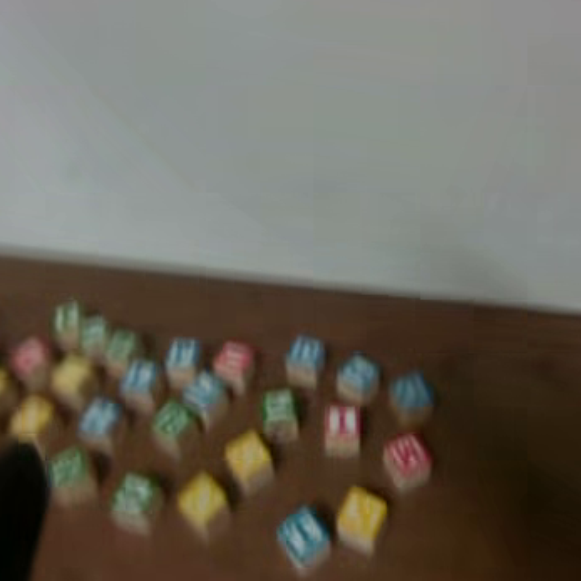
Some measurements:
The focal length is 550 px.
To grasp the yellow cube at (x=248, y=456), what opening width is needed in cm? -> approx. 4 cm
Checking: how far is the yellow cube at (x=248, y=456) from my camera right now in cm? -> approx. 46 cm
